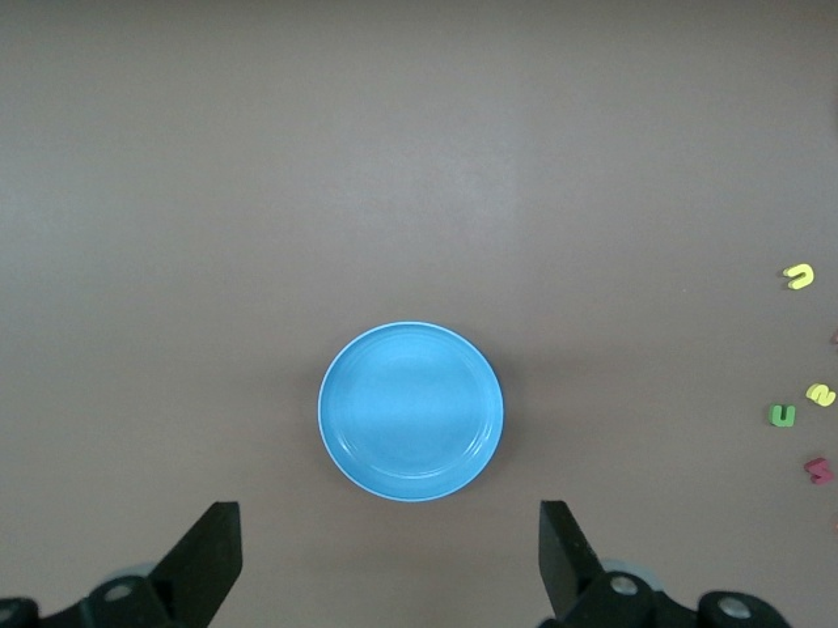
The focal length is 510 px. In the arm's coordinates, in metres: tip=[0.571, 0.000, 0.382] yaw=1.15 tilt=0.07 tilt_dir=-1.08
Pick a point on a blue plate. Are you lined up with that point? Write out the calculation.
Blue plate: at (411, 402)
Spot straight below the gripper: (429, 327)
Gap right in the picture ≈ -0.021 m
Gap up in the picture ≈ -0.085 m
Picture right, in the arm's axes = (cos(yaw), sin(yaw)) = (cos(1.15), sin(1.15)) = (0.408, 0.913)
Picture up, in the arm's axes = (-sin(yaw), cos(yaw)) = (-0.913, 0.408)
Move = gap right · picture right + gap up · picture up = -0.021 · (0.408, 0.913) + (-0.085) · (-0.913, 0.408) = (0.069, -0.054) m
Goal = tip + move = (0.571, 0.000) + (0.069, -0.054) = (0.640, -0.054) m
Length of the move = √(0.069² + (-0.054)²) = 0.088 m
Lined up (within 0.02 m)? 0.088 ≥ 0.02, so no
